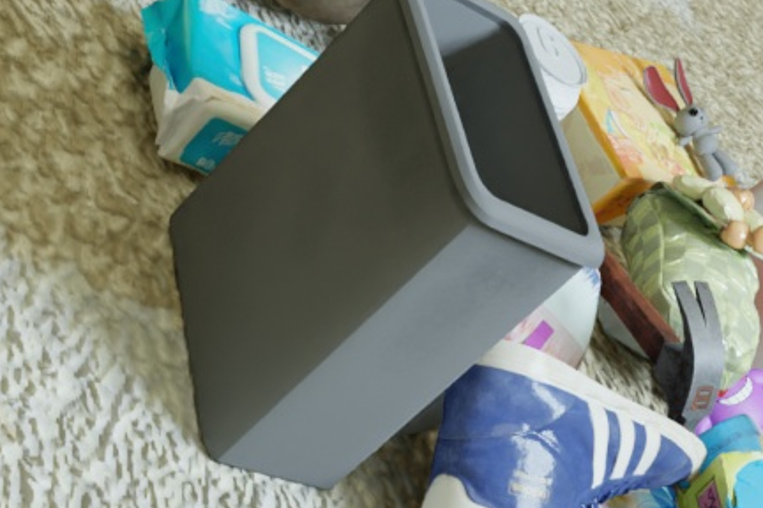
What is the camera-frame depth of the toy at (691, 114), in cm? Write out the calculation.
Edges: (655, 66), (715, 181)
True size parallel to the image plane ≈ 10.8 cm
Apparent size = sqrt((715 - 655)^2 + (181 - 66)^2) = 130 px
Focal length ≈ 1620 px
Depth = focal length * true size / apparent size = 1620 * 10.8 / 130 = 134.6 cm
